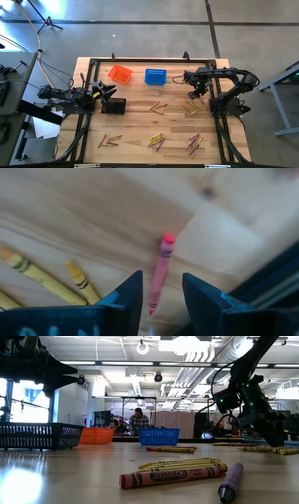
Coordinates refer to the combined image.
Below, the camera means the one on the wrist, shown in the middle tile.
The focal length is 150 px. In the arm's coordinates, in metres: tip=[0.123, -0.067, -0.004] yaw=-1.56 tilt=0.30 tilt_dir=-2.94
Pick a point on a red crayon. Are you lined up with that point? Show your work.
Red crayon: at (161, 275)
Going straight down, the gripper lands at: (166, 270)
Offset right in the image: about -0.003 m
Offset up in the image: about -0.006 m
Image right, in the arm's axes = (cos(yaw), sin(yaw)) = (cos(-1.56), sin(-1.56)) = (0.011, -1.000)
Image up, in the arm's axes = (-sin(yaw), cos(yaw)) = (1.000, 0.011)
Move = offset right * image right + offset up * image up = -0.003 * (0.011, -1.000) + (-0.006) * (1.000, 0.011) = (-0.006, 0.003) m
Target = tip + move = (0.123, -0.067) + (-0.006, 0.003) = (0.117, -0.064) m
Length of the move = sqrt((-0.006)^2 + 0.003^2) = 0.007 m
Lined up (within 0.02 m)? 0.007 < 0.02, so yes
